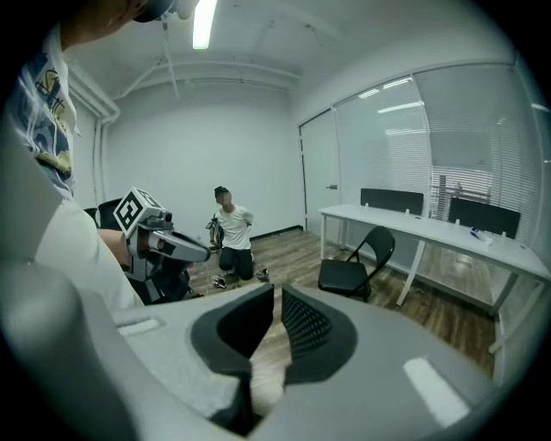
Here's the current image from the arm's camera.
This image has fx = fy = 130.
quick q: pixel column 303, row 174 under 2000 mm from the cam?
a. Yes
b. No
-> b.
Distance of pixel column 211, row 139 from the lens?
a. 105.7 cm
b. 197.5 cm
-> b.
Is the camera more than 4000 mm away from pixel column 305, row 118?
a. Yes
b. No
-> b.
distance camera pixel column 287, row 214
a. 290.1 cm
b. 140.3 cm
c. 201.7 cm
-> a.
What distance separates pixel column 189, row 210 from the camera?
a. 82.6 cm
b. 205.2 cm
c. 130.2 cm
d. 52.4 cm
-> b.
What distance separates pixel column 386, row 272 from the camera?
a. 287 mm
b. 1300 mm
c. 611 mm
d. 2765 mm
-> b.
